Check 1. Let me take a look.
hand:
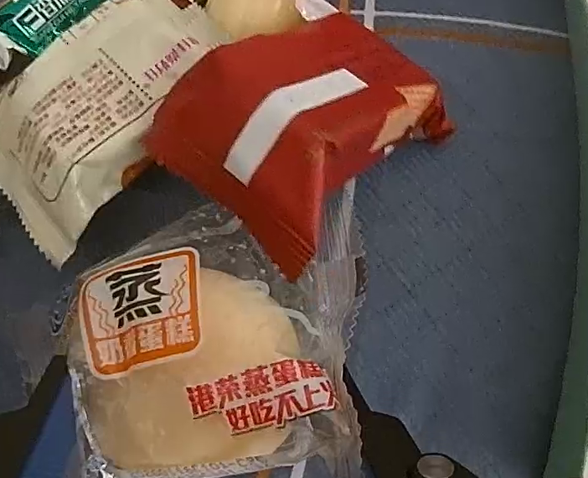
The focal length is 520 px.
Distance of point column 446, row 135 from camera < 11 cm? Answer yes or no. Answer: no
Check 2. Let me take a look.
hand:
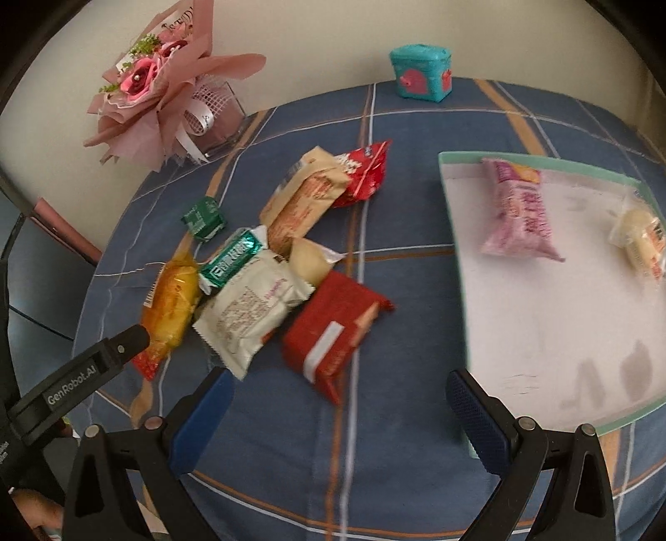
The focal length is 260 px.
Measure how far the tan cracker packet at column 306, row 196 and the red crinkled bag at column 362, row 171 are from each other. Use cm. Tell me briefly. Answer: Somewhere around 5.1 cm.
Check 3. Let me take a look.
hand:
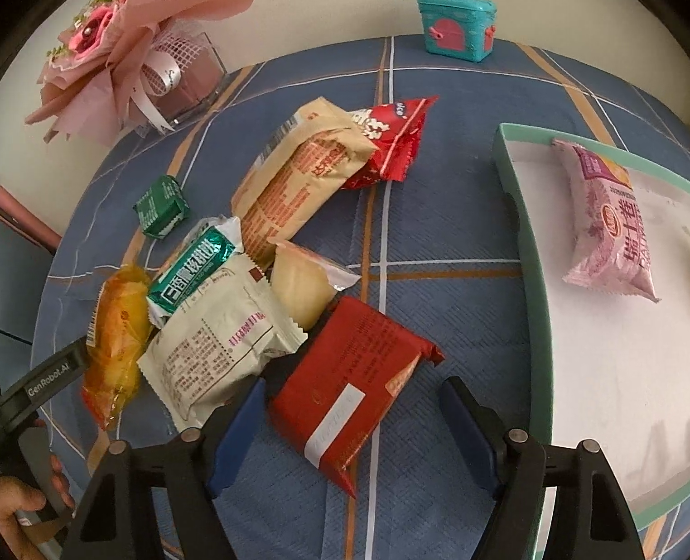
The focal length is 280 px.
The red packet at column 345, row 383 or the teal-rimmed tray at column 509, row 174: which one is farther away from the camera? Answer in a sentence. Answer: The teal-rimmed tray is farther.
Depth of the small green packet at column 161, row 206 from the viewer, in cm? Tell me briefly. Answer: Roughly 18.3 cm.
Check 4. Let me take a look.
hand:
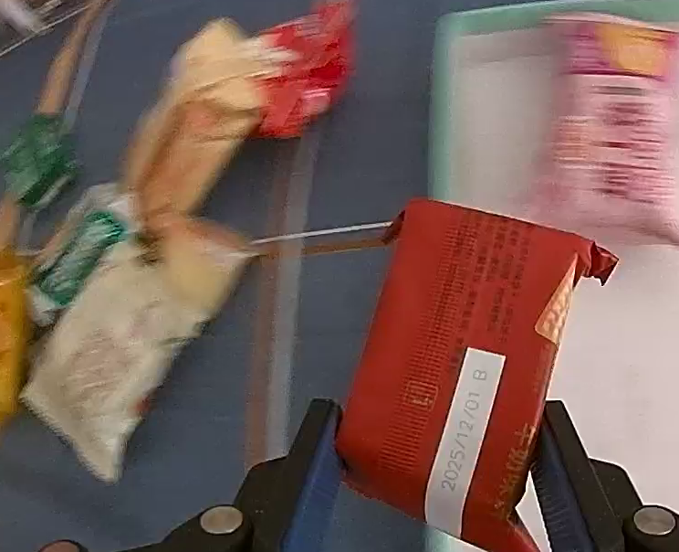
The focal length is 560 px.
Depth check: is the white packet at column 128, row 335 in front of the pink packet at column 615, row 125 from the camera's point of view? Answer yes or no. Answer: no
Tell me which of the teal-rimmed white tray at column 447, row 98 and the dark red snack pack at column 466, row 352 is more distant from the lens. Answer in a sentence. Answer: It would be the teal-rimmed white tray.
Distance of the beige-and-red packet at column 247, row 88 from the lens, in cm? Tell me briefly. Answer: Close to 20.9 cm.
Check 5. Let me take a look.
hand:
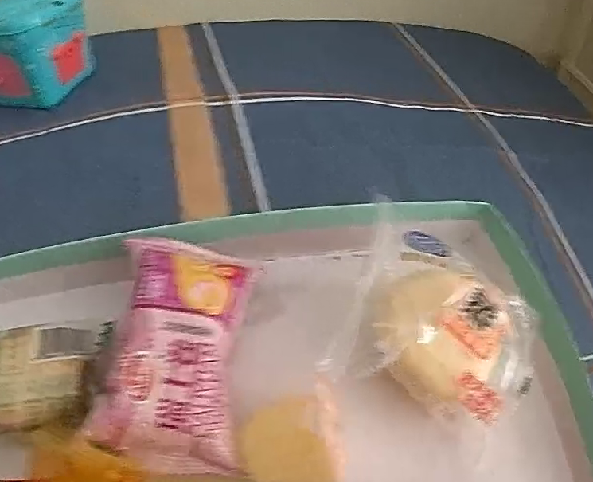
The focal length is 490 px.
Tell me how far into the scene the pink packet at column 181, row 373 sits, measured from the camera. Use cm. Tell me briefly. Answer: Looks like 16.3 cm.
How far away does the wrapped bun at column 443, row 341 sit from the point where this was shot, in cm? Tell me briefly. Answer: Around 17.9 cm.
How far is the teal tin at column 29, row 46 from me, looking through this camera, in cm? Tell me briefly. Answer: About 29.6 cm.
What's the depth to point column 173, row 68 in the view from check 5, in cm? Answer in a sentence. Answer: I'd say 37.8 cm.
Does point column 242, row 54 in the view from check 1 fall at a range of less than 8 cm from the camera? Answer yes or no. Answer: no
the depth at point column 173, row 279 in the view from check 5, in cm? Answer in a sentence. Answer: The depth is 18.8 cm.
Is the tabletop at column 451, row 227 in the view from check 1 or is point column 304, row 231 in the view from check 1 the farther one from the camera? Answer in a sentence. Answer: The farther one is the tabletop at column 451, row 227 in the view from check 1.
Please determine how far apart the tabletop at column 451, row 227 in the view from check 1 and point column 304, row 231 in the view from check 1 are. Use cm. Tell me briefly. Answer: Straight line: 6.2 cm.
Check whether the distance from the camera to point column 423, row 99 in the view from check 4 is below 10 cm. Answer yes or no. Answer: no
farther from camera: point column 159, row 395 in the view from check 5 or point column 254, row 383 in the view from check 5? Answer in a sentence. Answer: Point column 254, row 383 in the view from check 5 is the farther one.
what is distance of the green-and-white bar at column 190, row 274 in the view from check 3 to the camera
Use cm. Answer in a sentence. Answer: The camera is 13.0 cm from the green-and-white bar at column 190, row 274 in the view from check 3.
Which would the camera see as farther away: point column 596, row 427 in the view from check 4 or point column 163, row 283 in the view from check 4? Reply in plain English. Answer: Looks like point column 163, row 283 in the view from check 4.
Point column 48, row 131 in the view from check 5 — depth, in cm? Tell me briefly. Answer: 31.1 cm from the camera.
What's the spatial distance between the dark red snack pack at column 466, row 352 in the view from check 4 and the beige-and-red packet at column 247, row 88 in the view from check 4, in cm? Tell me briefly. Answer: roughly 14.9 cm
